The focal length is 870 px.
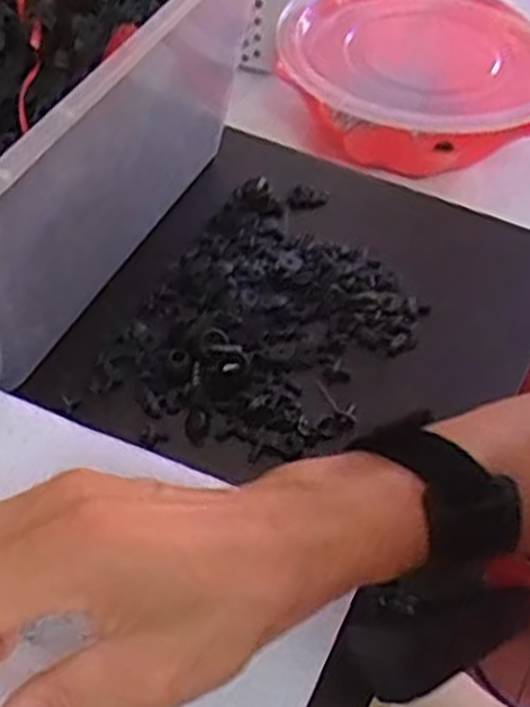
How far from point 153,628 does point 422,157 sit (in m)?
0.548

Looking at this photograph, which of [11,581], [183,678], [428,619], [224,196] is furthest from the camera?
[224,196]

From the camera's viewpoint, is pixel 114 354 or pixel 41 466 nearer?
pixel 41 466

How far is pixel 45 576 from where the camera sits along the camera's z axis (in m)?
0.232

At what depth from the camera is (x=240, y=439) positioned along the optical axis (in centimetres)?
42.2

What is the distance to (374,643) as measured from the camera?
324 mm

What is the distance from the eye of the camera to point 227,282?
1.595 feet

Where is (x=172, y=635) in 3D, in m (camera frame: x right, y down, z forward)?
(-0.027, 0.084, 0.250)

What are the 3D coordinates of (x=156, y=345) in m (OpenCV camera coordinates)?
(-0.057, -0.004, 0.455)

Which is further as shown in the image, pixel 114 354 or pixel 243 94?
pixel 243 94

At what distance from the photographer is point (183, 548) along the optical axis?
0.833ft

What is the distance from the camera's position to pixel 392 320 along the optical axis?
1.580ft

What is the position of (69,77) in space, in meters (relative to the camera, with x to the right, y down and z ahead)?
(-0.110, -0.153, 0.501)

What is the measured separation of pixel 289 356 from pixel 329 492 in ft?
0.534

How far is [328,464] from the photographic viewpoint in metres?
0.314

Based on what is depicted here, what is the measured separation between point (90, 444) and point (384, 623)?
0.517ft

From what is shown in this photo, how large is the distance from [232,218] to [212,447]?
164 mm

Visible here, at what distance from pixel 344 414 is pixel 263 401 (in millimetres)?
40

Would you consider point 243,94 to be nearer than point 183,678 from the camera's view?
No

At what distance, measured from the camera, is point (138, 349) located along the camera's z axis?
452 mm

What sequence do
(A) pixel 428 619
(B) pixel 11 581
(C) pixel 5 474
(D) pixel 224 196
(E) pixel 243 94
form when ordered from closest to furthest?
1. (B) pixel 11 581
2. (A) pixel 428 619
3. (C) pixel 5 474
4. (D) pixel 224 196
5. (E) pixel 243 94

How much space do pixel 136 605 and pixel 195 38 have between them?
1.662 ft

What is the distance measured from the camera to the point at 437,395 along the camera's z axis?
0.477m
